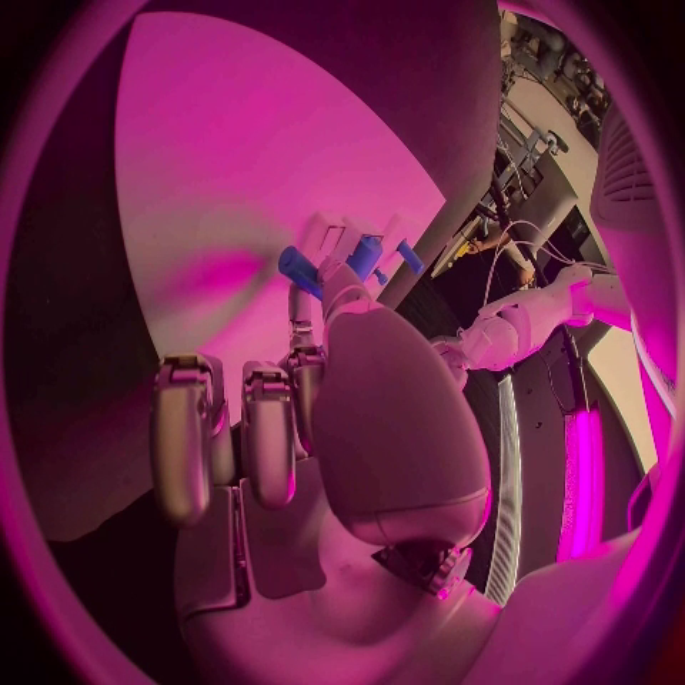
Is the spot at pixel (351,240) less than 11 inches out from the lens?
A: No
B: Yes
B: Yes
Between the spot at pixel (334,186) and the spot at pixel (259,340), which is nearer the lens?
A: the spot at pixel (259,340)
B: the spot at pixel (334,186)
B: the spot at pixel (334,186)
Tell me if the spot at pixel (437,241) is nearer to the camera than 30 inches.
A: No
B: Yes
B: Yes
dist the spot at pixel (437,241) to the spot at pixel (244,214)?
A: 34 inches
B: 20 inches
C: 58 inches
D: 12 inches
B: 20 inches
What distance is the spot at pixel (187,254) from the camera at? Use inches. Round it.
3 inches.
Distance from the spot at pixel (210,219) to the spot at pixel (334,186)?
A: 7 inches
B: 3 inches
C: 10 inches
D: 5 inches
B: 3 inches
